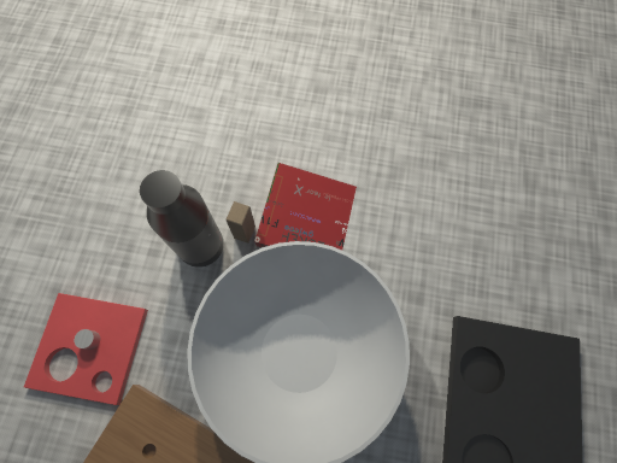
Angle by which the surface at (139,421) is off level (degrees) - 0 degrees
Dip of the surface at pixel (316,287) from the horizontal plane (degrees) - 46 degrees
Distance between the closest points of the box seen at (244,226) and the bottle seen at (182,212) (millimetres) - 11 millimeters
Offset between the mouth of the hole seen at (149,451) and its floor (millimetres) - 8 millimeters
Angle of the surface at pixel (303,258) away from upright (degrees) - 21 degrees
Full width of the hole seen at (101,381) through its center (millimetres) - 19 millimeters
